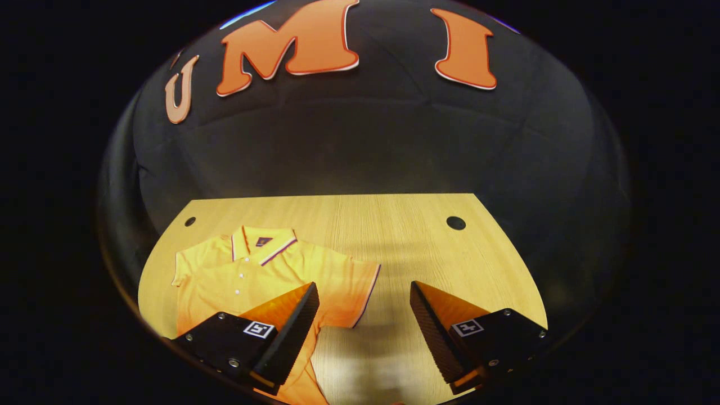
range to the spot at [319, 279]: 30 cm.
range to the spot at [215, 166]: 41 cm.
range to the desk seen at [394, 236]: 38 cm.
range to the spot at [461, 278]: 29 cm.
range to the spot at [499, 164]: 39 cm.
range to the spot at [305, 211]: 46 cm.
